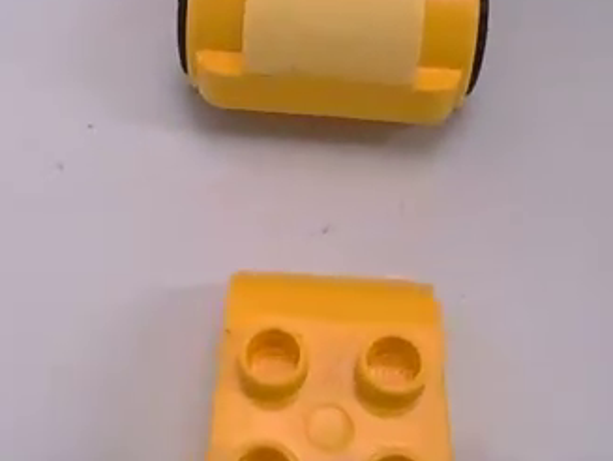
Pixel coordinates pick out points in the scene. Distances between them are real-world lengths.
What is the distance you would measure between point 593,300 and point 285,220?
0.193 ft

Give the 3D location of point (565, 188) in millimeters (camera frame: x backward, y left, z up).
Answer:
(-150, -53, 9)

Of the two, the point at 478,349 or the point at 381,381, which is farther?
the point at 478,349

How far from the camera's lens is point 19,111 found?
155 millimetres

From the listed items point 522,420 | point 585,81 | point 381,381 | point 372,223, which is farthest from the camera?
point 585,81

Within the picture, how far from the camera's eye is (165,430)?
0.385 feet

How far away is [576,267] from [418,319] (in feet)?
0.16

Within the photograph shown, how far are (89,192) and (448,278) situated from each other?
7.1cm

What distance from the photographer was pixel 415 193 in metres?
0.15

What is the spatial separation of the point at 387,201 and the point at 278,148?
0.03m

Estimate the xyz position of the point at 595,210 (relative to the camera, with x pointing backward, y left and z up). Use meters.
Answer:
(-0.147, -0.058, 0.004)

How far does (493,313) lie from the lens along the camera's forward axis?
132mm

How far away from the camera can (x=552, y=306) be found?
0.438 ft

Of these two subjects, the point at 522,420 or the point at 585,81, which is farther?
the point at 585,81

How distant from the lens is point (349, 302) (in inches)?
4.24

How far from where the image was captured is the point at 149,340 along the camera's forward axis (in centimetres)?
12.6

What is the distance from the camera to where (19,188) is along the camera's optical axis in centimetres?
14.3
